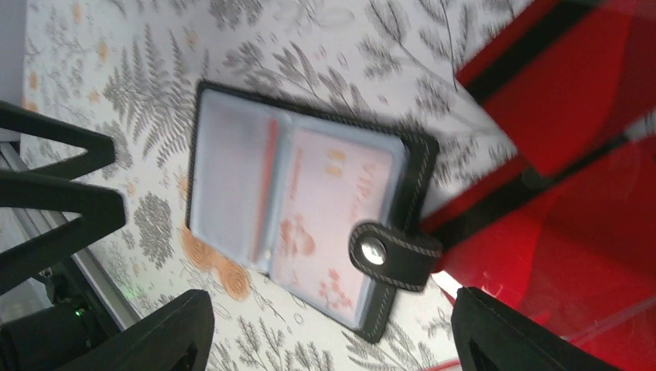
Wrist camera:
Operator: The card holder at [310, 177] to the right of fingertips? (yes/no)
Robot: no
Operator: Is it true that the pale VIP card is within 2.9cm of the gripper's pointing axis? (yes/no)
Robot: yes
